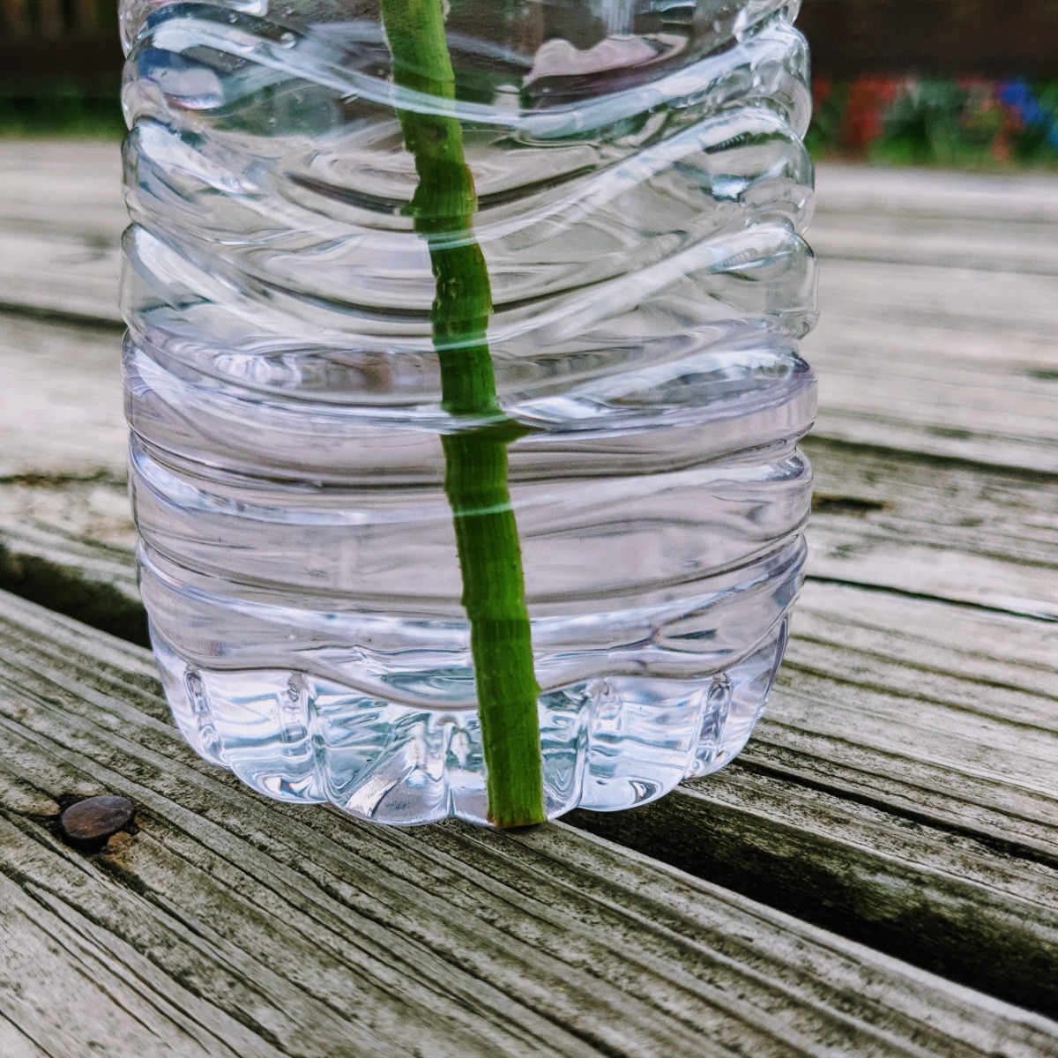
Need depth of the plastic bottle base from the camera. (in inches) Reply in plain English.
7 inches.
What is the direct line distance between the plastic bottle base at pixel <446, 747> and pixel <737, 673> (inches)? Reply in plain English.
Roughly 1 inch in a straight line.
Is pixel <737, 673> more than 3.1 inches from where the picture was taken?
yes
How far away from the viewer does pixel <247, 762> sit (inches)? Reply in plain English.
7 inches from the camera.
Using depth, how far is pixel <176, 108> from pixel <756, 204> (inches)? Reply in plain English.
About 2 inches, straight-line.
